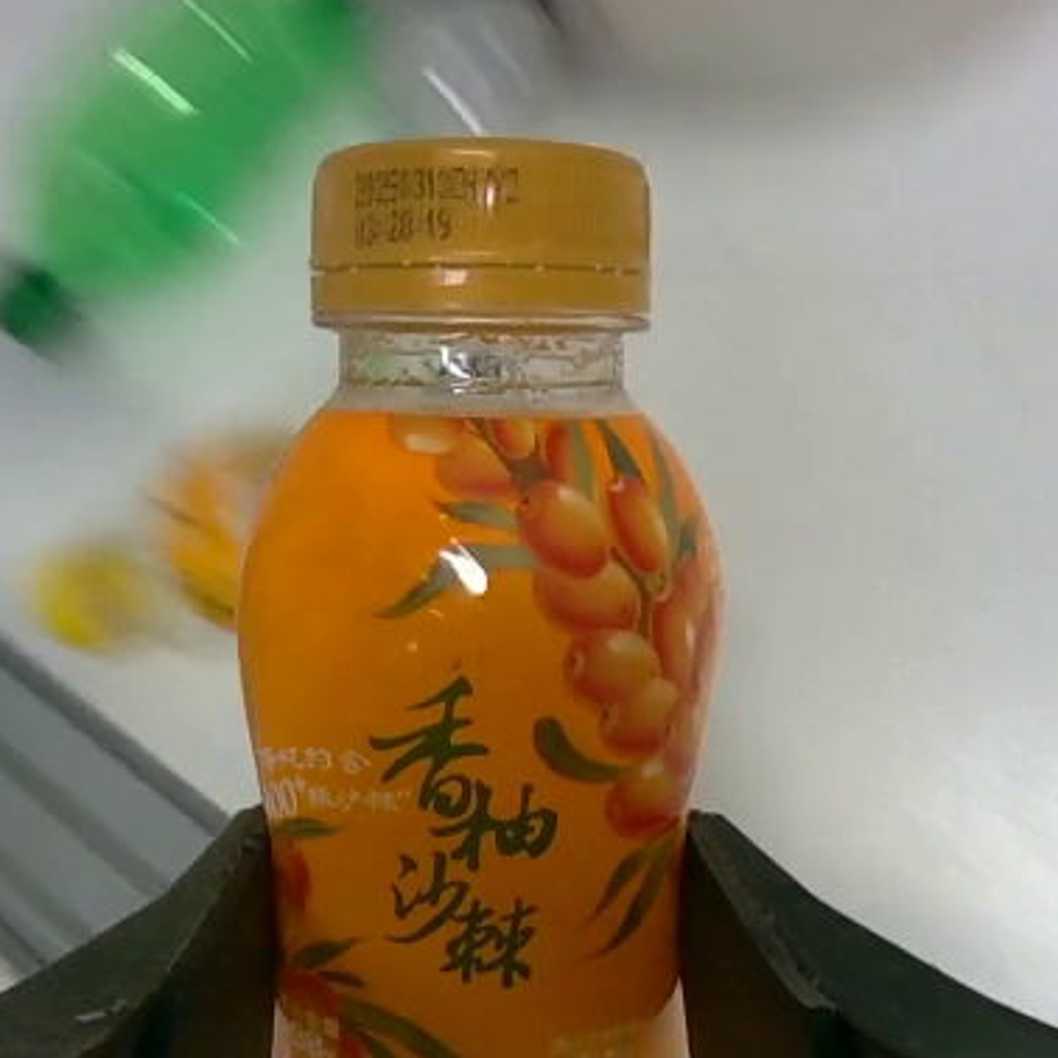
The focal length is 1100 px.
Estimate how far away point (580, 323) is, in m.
0.11
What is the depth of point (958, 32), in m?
0.29
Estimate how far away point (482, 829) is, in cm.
11.0
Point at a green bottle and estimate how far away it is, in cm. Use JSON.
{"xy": [144, 155], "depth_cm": 34.2}
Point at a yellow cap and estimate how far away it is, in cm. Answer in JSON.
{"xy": [463, 230], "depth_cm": 10.4}
